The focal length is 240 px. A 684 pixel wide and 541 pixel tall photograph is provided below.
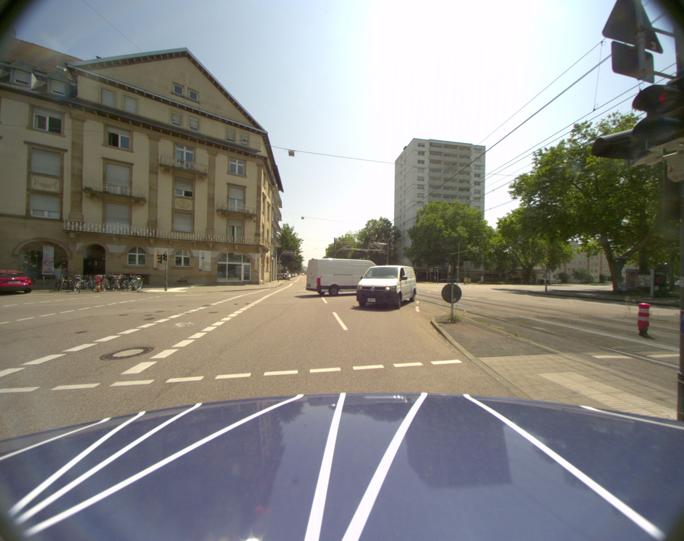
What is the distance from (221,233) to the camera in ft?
87.8

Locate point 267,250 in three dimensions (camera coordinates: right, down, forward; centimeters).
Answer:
(-990, -303, 3148)

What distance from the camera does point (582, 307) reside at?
47.7ft

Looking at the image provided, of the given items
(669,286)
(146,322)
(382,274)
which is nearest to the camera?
(146,322)

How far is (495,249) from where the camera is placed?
6330cm

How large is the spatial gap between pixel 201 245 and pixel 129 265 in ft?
20.5

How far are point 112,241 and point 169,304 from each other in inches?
615

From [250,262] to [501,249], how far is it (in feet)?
221

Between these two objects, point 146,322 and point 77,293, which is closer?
point 146,322

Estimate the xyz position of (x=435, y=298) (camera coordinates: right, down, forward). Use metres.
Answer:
(6.41, 1.79, 16.74)

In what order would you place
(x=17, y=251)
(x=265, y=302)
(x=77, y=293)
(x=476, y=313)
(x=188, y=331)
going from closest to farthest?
(x=188, y=331), (x=476, y=313), (x=265, y=302), (x=77, y=293), (x=17, y=251)

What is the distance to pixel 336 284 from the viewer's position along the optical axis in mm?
16139

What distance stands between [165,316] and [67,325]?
2574 mm

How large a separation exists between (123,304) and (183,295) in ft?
17.0

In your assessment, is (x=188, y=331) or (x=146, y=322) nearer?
(x=188, y=331)

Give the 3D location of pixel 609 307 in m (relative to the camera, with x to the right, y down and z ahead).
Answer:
(16.34, 2.10, 14.72)

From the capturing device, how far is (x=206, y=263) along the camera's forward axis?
2594cm

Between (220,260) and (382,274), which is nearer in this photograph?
(382,274)

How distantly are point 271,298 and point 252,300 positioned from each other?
47.6 inches

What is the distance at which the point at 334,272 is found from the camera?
16.1 metres

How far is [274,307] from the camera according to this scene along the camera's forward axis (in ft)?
38.9

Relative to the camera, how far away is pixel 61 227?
20.1m

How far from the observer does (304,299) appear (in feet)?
48.8
